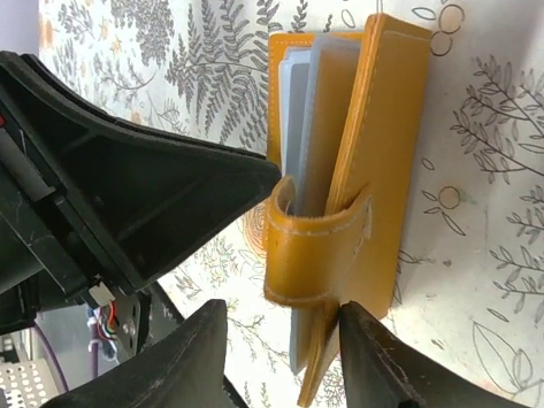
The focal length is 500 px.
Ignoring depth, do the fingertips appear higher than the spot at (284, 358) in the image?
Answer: Yes.
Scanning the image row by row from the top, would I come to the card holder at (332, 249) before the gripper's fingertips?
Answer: Yes.
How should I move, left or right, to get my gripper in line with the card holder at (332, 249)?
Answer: Pretty sure it's right.
